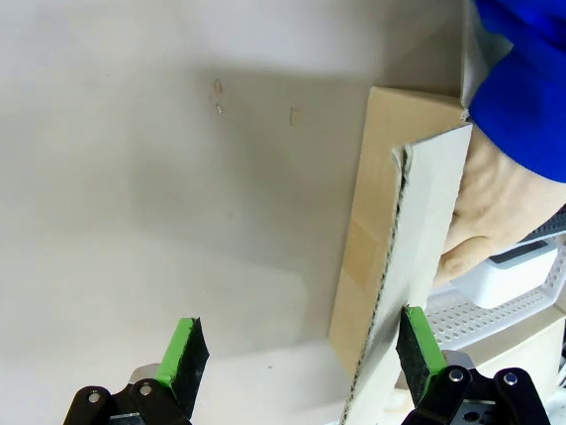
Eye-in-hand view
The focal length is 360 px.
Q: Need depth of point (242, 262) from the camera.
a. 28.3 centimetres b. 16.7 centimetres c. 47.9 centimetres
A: a.
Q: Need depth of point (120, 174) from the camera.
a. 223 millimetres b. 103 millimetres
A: a.
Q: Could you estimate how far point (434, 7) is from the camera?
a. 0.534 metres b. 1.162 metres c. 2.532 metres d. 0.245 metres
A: d.
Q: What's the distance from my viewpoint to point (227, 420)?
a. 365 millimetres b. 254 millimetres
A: a.
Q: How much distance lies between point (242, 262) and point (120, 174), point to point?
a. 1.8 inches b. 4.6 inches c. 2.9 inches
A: b.
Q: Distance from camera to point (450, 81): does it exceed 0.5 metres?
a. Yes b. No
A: b.
